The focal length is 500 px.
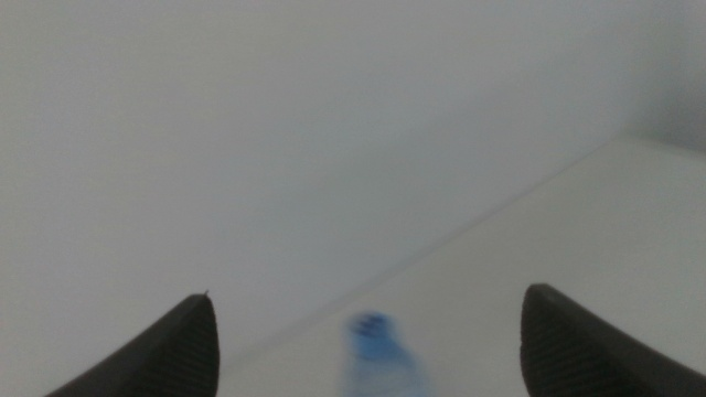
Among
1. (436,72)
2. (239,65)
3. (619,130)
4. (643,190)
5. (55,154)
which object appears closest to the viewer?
(55,154)

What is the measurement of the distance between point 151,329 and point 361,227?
1.639 feet

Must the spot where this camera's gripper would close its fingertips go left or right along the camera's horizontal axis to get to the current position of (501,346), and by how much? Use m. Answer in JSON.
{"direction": "right", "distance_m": 0.145}

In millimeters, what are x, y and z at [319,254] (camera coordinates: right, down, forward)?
(-46, 62, 582)

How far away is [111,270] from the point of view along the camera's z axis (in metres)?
0.470

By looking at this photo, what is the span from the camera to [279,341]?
60.3cm

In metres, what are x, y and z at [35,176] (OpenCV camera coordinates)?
(-0.263, -0.020, 0.409)

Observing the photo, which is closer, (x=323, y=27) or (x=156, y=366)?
(x=156, y=366)

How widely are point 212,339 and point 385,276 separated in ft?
1.777

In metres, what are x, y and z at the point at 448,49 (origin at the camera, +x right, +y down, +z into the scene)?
(0.101, -0.171, 0.561)

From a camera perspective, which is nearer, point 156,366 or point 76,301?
point 156,366

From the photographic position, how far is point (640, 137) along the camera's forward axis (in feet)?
2.609

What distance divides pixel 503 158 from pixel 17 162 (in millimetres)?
539

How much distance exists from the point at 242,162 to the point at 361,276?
22.3 cm

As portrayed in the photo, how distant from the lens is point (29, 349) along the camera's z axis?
1.506ft

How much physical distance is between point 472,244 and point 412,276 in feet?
0.312

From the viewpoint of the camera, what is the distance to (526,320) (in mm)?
113

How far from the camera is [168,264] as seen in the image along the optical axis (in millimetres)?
494

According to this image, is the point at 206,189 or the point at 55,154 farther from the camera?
the point at 206,189

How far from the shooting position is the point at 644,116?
781 mm

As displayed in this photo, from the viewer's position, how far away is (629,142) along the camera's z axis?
0.770 metres

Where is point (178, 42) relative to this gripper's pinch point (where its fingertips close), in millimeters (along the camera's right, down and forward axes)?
(-156, -163, 305)

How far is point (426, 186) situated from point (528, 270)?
0.521ft

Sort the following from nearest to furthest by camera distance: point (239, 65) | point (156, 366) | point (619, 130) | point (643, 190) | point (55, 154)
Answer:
1. point (156, 366)
2. point (55, 154)
3. point (239, 65)
4. point (643, 190)
5. point (619, 130)

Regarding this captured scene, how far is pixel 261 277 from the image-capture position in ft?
1.820

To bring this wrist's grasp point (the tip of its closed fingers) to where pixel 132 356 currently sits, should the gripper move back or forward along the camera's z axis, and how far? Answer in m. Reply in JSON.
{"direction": "back", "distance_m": 0.031}

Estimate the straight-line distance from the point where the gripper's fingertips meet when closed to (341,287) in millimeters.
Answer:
505
